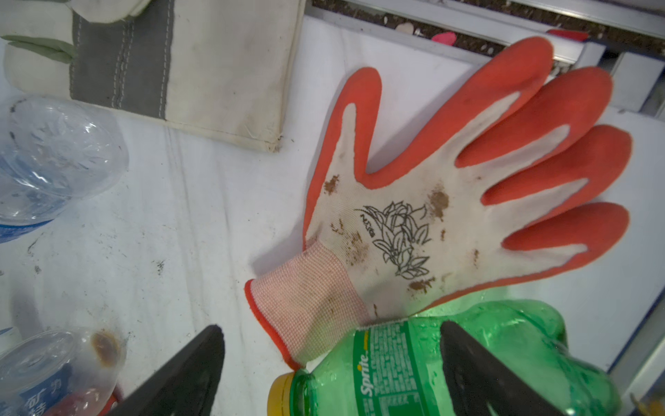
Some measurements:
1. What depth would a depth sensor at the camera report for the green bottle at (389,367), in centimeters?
11.3 cm
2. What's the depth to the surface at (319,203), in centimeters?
14.0 cm
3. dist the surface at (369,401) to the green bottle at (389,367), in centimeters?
1.7 cm
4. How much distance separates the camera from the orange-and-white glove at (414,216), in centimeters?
12.5 cm
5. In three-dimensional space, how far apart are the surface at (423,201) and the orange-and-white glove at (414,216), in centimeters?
0.9 cm
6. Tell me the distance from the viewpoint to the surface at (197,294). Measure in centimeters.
18.8 cm
